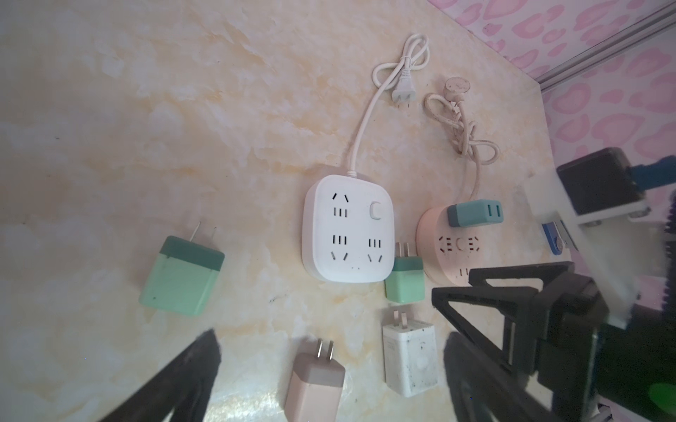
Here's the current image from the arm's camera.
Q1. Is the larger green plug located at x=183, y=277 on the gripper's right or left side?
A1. From what I can see, left.

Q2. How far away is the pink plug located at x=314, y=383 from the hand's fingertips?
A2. My estimate: 13.1 cm.

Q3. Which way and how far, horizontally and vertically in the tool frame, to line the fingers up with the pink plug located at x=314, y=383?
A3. The sideways and vertical offset from the gripper's axis to the pink plug located at x=314, y=383 is 1.0 cm left and 11.9 cm down.

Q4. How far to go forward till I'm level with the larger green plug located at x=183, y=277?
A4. Approx. 6.9 cm.

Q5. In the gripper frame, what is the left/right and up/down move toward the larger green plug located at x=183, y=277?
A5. The gripper should go 10.0 cm left and 2.6 cm down.

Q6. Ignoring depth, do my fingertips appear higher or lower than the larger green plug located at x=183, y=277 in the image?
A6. In the image, the fingertips appear lower than the larger green plug located at x=183, y=277.

